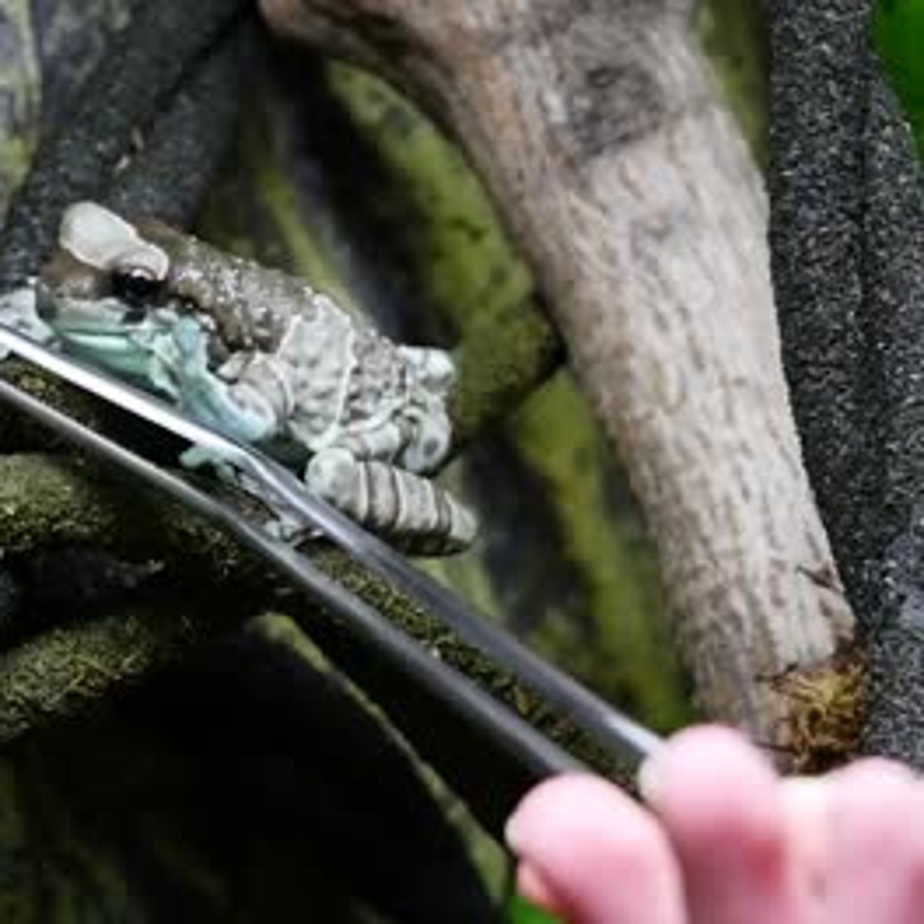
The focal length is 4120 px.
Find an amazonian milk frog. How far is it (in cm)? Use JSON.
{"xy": [257, 365], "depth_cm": 52.5}
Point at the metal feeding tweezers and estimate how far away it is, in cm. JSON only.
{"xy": [306, 575], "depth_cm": 50.7}
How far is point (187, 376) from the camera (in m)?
0.518
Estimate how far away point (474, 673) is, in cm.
52.2
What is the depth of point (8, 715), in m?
0.510
